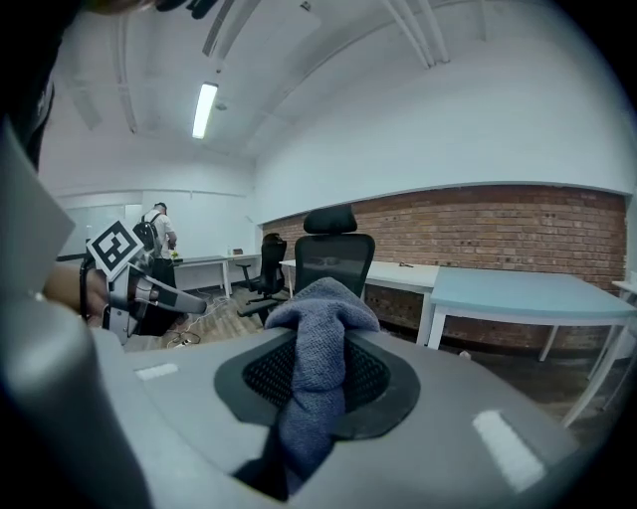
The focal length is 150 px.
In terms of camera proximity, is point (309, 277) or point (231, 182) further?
point (231, 182)

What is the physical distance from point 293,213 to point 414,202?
169.1 centimetres

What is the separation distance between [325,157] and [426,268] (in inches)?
65.88

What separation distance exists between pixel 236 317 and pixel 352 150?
2520mm

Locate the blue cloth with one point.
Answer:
(317,344)

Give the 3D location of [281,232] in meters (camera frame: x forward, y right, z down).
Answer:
(2.854, -0.775, -0.448)

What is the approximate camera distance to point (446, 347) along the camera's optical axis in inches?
38.81

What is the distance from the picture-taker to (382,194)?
1.29m

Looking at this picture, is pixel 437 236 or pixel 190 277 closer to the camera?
pixel 437 236

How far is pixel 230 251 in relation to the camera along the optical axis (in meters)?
2.96

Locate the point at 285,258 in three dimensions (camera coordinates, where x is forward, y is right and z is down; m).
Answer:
(2.818, -0.683, 0.073)

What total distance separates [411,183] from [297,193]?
1596 mm

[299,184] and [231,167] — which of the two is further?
[231,167]

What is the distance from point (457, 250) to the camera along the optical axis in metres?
0.97

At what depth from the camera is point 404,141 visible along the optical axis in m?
1.05

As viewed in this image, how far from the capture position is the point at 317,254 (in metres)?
0.88

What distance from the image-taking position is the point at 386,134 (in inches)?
45.11

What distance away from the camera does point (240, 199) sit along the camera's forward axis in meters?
3.14
